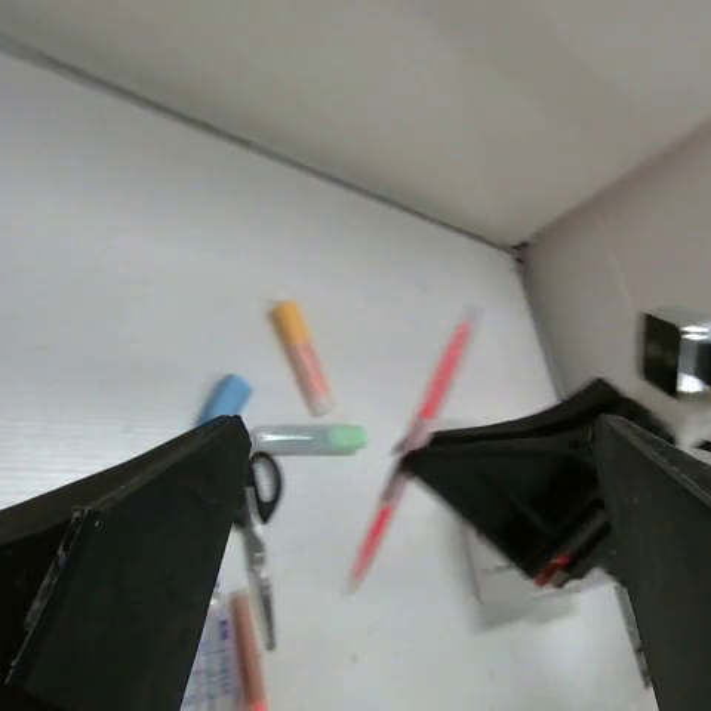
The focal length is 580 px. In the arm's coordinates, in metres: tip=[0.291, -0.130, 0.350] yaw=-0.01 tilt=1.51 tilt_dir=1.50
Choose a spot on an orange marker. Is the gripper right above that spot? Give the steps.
Orange marker: at (288, 319)
Where the gripper would land: (47, 620)
Error right in the picture ≈ 0.111 m
Error up in the picture ≈ 0.287 m
Picture right, in the arm's axes = (cos(yaw), sin(yaw)) = (cos(-0.01), sin(-0.01)) = (1.000, -0.010)
Picture up, in the arm's axes = (-sin(yaw), cos(yaw)) = (0.010, 1.000)
Move = error right * picture right + error up * picture up = 0.111 * (1.000, -0.010) + 0.287 * (0.010, 1.000) = (0.114, 0.286) m
New position = tip + move = (0.291, -0.130) + (0.114, 0.286) = (0.405, 0.156) m
Length of the move = sqrt(0.114^2 + 0.286^2) = 0.308 m
Lined up (within 0.02 m)? 0.308 >= 0.02, so no
